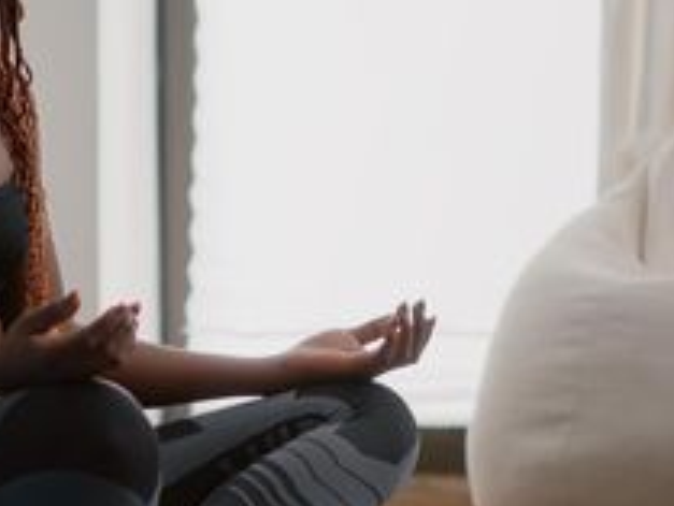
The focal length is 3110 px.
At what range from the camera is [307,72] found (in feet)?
18.9

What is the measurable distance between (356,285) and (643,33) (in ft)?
2.66

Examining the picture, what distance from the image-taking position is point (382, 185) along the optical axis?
568 centimetres

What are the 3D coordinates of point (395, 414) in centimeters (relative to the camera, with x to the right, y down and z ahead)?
(6, 15, 300)

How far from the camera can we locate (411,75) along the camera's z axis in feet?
18.6

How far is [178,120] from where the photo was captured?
5828 millimetres

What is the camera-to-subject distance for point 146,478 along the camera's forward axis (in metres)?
2.64

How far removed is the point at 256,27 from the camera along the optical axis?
579 cm

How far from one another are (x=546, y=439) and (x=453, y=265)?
4.14ft

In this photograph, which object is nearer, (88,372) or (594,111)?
(88,372)

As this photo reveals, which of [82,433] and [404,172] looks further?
[404,172]

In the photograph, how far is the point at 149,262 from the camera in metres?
5.80

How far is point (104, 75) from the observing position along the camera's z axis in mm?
5693

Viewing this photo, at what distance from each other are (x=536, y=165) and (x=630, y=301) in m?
1.22

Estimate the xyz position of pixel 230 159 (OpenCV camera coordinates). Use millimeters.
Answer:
(-198, -174, 5800)

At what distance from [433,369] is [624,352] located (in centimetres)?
131

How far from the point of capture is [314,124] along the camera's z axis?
5.74 m

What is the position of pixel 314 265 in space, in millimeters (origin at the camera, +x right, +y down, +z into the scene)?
(-42, 24, 5732)

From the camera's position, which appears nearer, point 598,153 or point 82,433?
point 82,433

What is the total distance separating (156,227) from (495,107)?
0.69 meters

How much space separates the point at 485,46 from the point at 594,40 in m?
0.20
